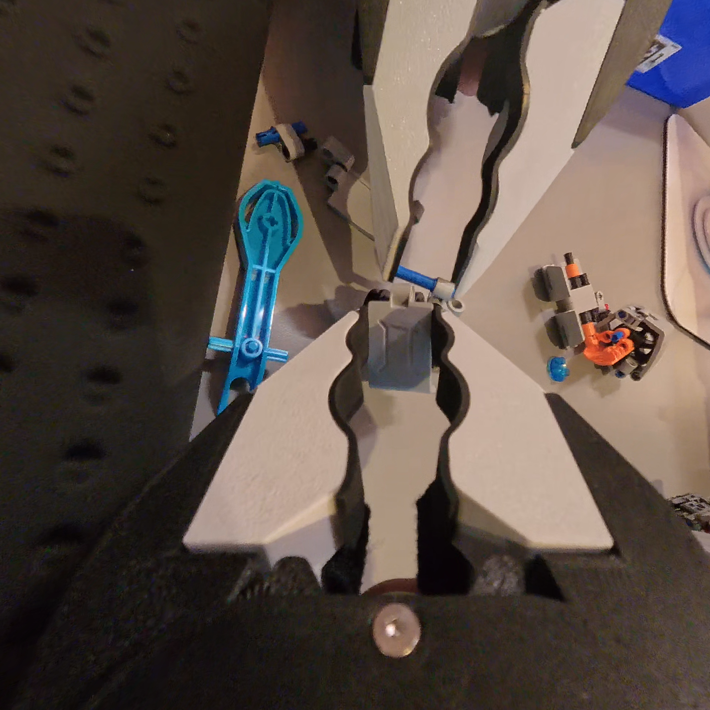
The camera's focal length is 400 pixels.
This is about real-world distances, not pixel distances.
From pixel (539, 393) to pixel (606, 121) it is 343 mm.
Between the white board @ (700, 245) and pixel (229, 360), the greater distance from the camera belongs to the white board @ (700, 245).
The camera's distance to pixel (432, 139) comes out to 225 mm.
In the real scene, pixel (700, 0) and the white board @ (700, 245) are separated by 190 mm, point to point.
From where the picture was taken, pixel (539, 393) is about 89 mm away.
